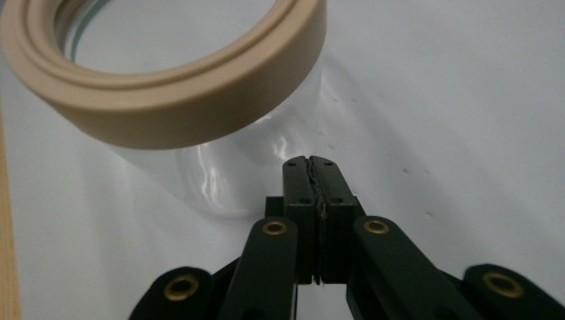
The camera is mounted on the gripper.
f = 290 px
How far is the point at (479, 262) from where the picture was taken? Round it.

12 cm

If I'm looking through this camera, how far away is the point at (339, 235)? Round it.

7 cm

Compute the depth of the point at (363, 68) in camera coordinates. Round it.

17 cm

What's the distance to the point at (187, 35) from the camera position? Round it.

19 cm

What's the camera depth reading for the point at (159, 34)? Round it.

19 cm

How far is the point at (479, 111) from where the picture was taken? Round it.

15 cm

